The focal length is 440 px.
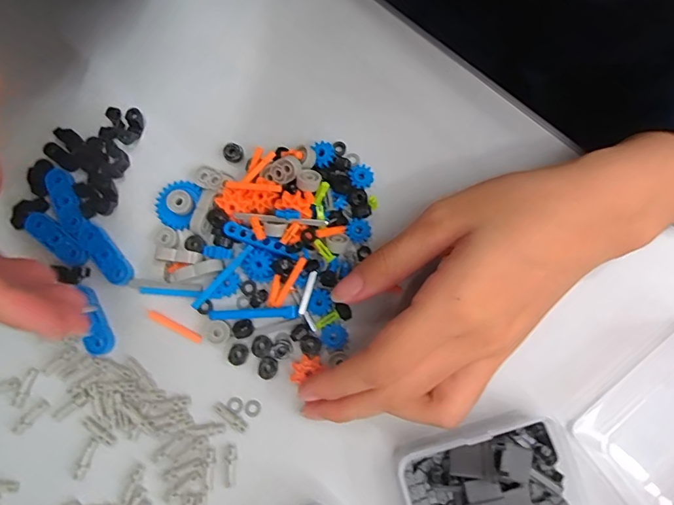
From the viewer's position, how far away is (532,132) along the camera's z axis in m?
0.246

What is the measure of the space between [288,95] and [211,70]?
0.047 m

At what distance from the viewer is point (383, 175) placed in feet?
0.795

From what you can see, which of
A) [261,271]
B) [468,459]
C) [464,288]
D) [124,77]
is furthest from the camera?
[124,77]

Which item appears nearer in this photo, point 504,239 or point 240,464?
point 504,239

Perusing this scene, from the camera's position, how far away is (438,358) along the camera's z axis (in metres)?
0.181

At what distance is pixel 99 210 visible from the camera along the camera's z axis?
23.4cm

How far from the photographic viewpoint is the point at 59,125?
0.784ft

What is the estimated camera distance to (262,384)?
0.220 meters

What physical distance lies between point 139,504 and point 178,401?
49mm

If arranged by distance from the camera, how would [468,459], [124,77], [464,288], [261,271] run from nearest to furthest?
[464,288], [468,459], [261,271], [124,77]

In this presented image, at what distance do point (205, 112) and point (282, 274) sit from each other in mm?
107

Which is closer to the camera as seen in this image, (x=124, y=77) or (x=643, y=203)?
(x=643, y=203)

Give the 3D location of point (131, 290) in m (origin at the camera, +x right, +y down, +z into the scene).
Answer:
(-0.106, 0.019, 0.227)

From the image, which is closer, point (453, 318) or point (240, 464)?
point (453, 318)

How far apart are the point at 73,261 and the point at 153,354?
0.210 ft

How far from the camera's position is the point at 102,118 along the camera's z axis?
0.241m

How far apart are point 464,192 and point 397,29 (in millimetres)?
130

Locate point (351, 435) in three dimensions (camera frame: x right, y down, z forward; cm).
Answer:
(0.7, 9.0, 21.6)

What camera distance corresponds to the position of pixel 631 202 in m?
0.190

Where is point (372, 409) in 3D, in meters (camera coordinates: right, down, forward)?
(0.016, 0.068, 0.192)

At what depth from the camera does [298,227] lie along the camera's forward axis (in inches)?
8.74

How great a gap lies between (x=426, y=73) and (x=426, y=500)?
0.227 m
